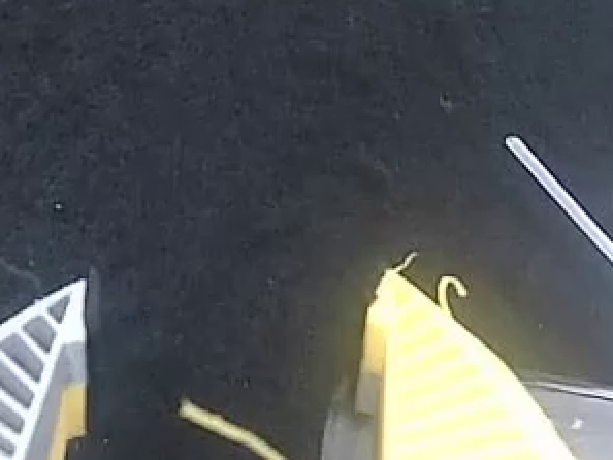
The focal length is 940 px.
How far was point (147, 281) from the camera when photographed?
0.199 m

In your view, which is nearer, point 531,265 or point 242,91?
point 242,91

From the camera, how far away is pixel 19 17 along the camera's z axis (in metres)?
0.202

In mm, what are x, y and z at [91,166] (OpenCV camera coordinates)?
(-47, -14, 200)

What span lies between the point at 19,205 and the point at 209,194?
1.74 inches

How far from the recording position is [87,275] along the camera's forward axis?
0.192 metres

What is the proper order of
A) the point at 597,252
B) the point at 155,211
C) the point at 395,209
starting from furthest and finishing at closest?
the point at 597,252
the point at 395,209
the point at 155,211

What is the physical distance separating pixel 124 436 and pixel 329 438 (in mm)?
43

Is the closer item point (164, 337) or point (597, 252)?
point (164, 337)

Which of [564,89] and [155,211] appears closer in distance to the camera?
[155,211]

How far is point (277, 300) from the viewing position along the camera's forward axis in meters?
0.214

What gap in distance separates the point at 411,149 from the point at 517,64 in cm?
5.3

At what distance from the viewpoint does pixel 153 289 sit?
0.653 feet

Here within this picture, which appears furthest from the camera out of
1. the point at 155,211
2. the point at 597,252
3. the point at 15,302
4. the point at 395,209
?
the point at 597,252

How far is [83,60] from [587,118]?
0.155 meters

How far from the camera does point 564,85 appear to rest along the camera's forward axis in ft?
0.944

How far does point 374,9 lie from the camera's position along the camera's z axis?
258mm

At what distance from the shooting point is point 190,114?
217mm

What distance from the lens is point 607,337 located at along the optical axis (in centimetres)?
26.2

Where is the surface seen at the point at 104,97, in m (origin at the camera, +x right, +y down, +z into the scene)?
(-0.045, -0.030, 0.207)

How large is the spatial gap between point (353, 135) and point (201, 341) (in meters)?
0.071

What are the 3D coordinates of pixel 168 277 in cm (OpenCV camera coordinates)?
(-3.0, 1.0, 20.2)

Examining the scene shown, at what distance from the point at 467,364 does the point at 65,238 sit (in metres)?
0.101
